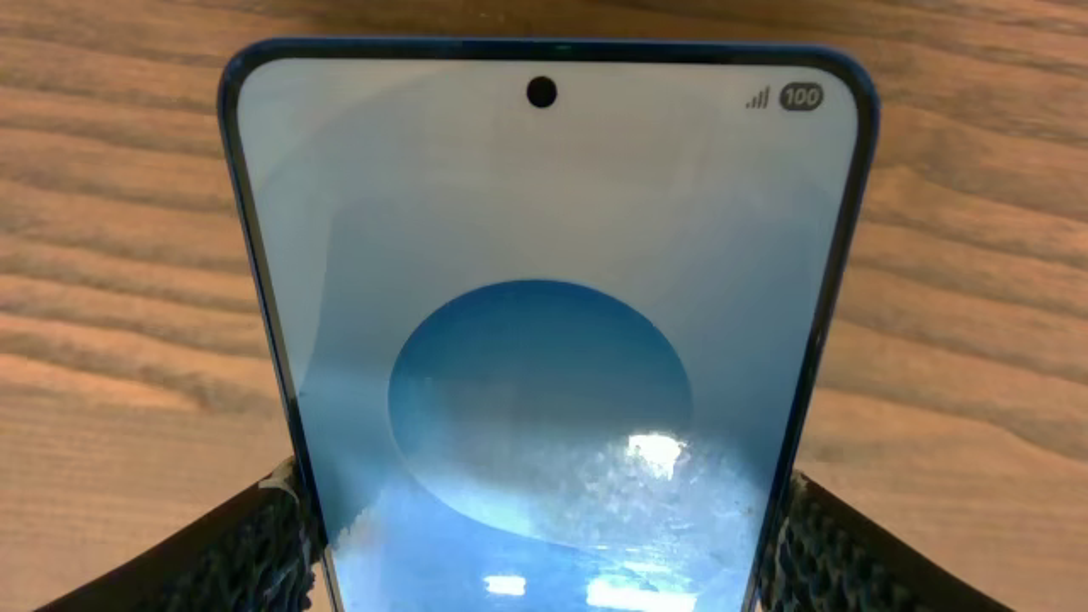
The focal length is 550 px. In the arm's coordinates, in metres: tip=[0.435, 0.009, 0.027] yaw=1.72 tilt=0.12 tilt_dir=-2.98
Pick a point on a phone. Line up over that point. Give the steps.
Phone: pixel (549, 213)
Going straight down, the gripper lands at: (542, 501)
Gap right in the picture ≈ 0.001 m
Gap up in the picture ≈ 0.050 m
Picture right, in the arm's axes = (cos(yaw), sin(yaw)) = (cos(1.72), sin(1.72)) = (-0.149, 0.989)
Picture up, in the arm's axes = (-sin(yaw), cos(yaw)) = (-0.989, -0.149)
Move = gap right × picture right + gap up × picture up = 0.001 × (-0.149, 0.989) + 0.050 × (-0.989, -0.149) = (-0.050, -0.006) m
Target = tip + move = (0.435, 0.009) + (-0.050, -0.006) = (0.385, 0.003) m
Distance to move = √((-0.050)² + (-0.006)²) = 0.050 m
Lined up before moving (within 0.02 m)? 0.050 ≥ 0.02, so no
